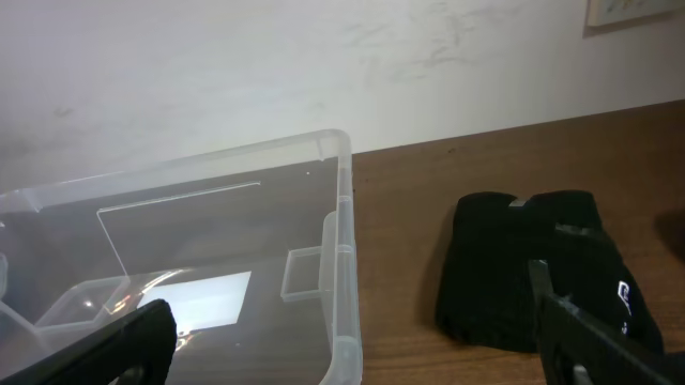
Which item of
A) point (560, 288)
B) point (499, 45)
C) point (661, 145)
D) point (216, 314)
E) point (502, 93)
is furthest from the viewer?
point (502, 93)

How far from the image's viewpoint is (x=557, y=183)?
431 mm

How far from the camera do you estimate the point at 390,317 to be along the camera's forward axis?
304 mm

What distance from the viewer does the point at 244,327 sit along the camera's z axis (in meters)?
0.32

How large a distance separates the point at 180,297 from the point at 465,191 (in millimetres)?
364

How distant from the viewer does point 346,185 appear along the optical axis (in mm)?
254

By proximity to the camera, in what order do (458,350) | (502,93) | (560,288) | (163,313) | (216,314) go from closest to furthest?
(163,313) → (560,288) → (458,350) → (216,314) → (502,93)

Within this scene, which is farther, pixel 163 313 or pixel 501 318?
pixel 501 318

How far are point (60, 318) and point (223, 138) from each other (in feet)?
1.18

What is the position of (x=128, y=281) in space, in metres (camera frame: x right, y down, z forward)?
(-0.255, 0.110, 0.418)

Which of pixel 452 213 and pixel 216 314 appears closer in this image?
pixel 216 314

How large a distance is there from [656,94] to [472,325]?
0.59 meters

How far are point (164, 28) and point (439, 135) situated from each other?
48.9 centimetres

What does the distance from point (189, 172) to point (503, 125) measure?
1.685 ft

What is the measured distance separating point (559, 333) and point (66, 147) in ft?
2.68

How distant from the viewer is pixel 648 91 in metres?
0.57

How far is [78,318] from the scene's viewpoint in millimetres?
378

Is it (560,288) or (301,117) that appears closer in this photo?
(560,288)

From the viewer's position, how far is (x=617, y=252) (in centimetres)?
25.6

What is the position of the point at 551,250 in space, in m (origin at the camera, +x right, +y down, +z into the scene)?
(0.161, 0.045, 0.262)

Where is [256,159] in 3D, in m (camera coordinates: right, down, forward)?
(-0.085, -0.032, 0.358)

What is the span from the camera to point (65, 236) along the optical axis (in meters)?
0.40

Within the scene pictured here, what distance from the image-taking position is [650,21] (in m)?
0.51
